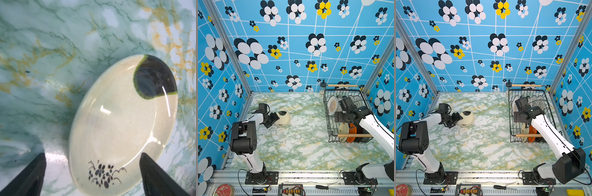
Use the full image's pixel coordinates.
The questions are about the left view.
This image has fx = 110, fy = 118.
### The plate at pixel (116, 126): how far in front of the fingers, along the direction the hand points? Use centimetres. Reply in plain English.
3.9 centimeters from the fingertips.

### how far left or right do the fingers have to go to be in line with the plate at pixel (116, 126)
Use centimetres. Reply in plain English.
Should be 2.9 centimeters to the right.

